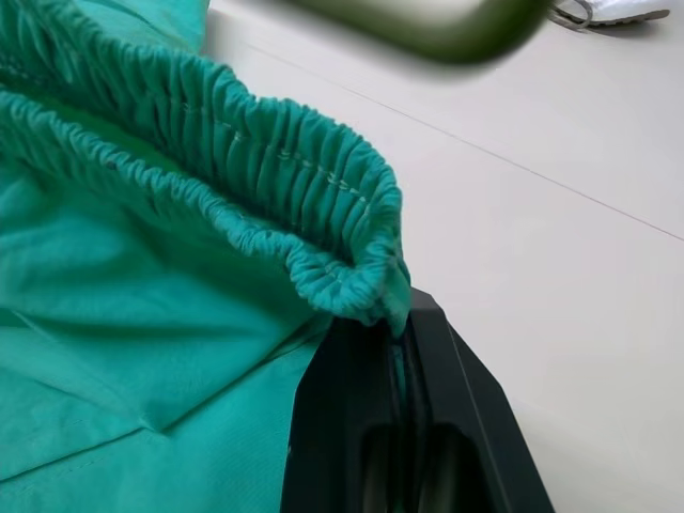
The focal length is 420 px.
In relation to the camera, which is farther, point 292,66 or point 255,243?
point 292,66

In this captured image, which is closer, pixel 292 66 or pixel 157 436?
pixel 157 436

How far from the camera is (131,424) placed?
0.10m

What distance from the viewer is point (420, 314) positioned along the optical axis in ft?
0.23

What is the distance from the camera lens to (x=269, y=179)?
7.2 centimetres

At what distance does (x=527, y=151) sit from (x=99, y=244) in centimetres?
23.2

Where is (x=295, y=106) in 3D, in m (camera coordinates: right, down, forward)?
(-0.007, -0.024, 0.066)

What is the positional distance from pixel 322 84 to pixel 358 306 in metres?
0.23

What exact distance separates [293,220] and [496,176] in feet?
0.61

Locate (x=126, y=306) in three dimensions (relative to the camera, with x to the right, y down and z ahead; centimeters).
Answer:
(-4.9, 1.2, 9.7)

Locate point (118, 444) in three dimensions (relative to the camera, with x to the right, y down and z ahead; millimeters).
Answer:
(-51, 43, 96)

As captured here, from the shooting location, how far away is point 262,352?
99mm

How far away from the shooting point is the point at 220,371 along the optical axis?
0.10m

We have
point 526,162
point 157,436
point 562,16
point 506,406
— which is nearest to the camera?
point 506,406

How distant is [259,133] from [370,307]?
3.3 cm

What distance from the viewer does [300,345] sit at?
101mm

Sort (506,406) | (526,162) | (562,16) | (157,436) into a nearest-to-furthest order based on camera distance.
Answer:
1. (506,406)
2. (157,436)
3. (526,162)
4. (562,16)

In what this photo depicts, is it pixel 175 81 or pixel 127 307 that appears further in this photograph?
pixel 127 307

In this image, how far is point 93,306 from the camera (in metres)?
0.10

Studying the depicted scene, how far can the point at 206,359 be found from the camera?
0.320 feet

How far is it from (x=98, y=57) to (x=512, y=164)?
219 mm

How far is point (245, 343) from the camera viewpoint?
0.10 metres
